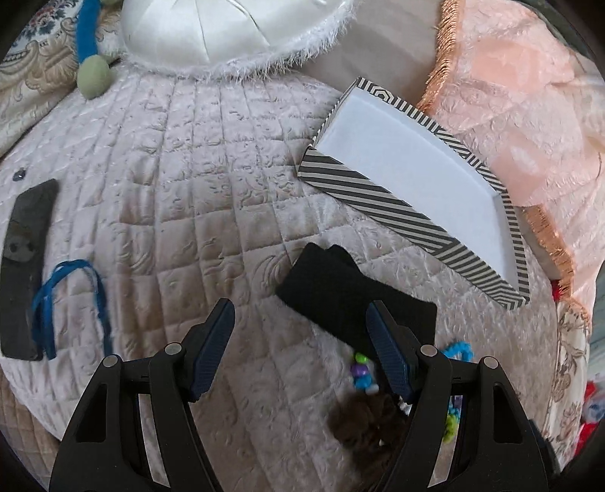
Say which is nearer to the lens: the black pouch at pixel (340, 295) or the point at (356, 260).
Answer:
the black pouch at pixel (340, 295)
